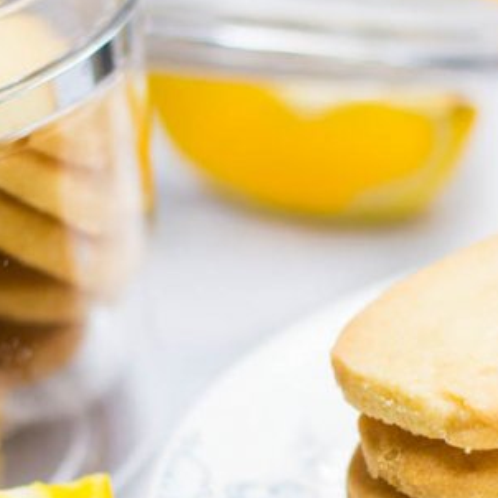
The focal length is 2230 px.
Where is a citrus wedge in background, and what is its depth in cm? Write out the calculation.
Position in the image: (315, 144)
Endpoints: (164, 124), (457, 160)
Size in pixels = sqrt((457 - 164)^2 + (160 - 124)^2) = 295 px
Real size: about 6.9 cm
Distance = focal length * real size / size in pixels = 2230 * 6.9 / 295 = 52.2 cm
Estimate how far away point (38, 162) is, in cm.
38.7
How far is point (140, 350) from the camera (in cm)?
45.8
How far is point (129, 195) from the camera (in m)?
0.43
